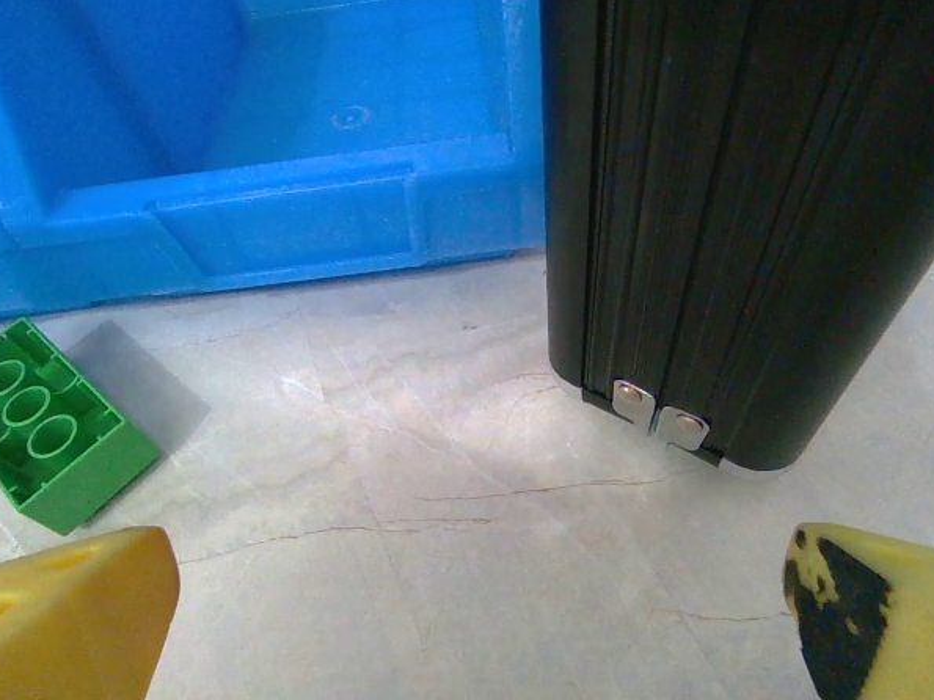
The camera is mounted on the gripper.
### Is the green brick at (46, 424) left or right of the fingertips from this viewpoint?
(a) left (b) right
a

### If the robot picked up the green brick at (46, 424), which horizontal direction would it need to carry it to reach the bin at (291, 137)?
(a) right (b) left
a

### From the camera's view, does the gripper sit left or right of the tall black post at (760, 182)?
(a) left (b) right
a

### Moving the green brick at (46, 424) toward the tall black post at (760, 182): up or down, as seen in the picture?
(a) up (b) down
a

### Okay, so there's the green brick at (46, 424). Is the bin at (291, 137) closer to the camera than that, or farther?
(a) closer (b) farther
b

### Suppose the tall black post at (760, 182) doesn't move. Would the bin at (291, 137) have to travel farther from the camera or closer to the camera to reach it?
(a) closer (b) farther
a

